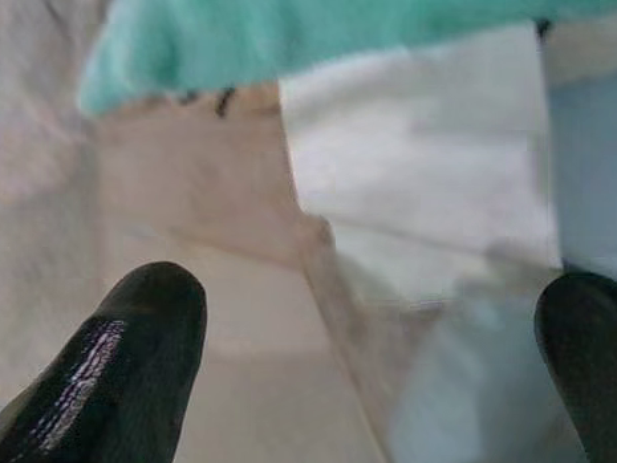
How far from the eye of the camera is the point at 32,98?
2.143 feet

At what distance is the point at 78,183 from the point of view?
57.6 centimetres

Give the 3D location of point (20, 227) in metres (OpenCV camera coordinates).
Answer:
(-0.291, -0.003, 0.564)

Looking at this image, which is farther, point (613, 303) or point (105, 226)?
point (105, 226)

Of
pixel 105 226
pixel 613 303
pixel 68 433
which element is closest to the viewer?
pixel 68 433

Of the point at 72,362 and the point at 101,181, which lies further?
the point at 101,181

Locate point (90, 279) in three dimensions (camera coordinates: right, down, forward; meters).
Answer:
(-0.205, 0.046, 0.520)

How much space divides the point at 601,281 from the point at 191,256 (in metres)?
0.45

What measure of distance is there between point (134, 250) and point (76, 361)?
0.48 metres

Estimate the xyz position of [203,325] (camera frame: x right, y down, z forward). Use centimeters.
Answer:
(-1.9, 1.8, 10.1)

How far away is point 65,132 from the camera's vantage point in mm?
615

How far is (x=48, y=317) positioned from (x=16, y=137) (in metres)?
0.23

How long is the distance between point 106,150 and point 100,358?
0.57 metres

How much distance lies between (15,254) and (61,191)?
0.252ft

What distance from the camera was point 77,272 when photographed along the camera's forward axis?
526 millimetres

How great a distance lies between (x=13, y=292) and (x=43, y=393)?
1.747ft

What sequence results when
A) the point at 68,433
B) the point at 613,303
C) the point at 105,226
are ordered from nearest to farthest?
the point at 68,433
the point at 613,303
the point at 105,226

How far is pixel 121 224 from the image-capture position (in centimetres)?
54.3

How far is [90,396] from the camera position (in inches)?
2.45

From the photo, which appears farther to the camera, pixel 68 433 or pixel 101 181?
pixel 101 181

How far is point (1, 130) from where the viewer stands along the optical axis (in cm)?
63.5

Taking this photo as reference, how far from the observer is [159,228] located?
53.3 centimetres

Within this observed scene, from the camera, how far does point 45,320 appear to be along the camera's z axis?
0.51 meters
